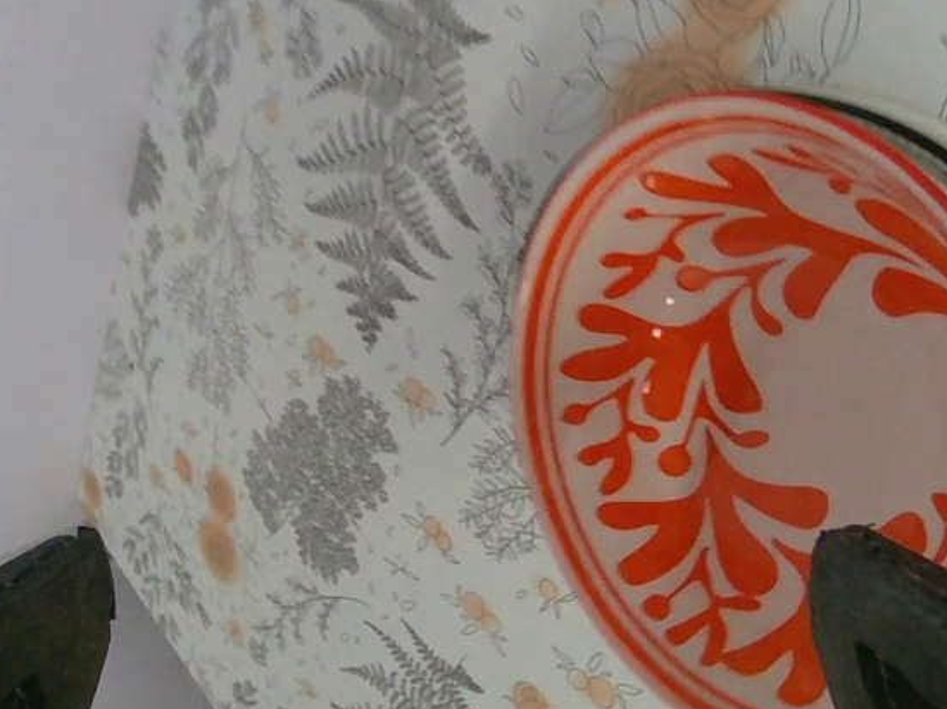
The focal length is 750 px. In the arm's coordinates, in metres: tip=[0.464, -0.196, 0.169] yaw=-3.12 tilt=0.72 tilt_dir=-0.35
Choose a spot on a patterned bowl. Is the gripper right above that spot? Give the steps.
Patterned bowl: pixel (797, 370)
Going straight down, the gripper lands at: (744, 372)
Offset right in the picture ≈ 0.011 m
Offset up in the picture ≈ 0.003 m
Picture right, in the arm's axes = (cos(yaw), sin(yaw)) = (cos(-3.12), sin(-3.12)) = (-1.000, -0.022)
Picture up, in the arm's axes = (-sin(yaw), cos(yaw)) = (0.022, -1.000)
Move = offset right * picture right + offset up * picture up = 0.011 * (-1.000, -0.022) + 0.003 * (0.022, -1.000) = (-0.011, -0.003) m
Target = tip + move = (0.464, -0.196) + (-0.011, -0.003) = (0.453, -0.199) m
Length of the move = sqrt((-0.011)^2 + (-0.003)^2) = 0.011 m
Lined up (within 0.02 m)? 0.011 < 0.02, so yes
